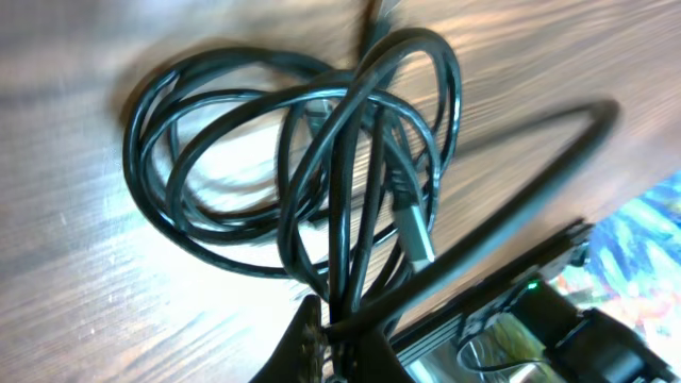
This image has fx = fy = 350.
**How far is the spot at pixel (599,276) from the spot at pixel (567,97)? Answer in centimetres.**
96.6 centimetres

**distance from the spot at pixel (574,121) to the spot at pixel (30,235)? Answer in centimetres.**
39.6 centimetres

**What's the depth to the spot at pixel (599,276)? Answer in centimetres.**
100.0 centimetres

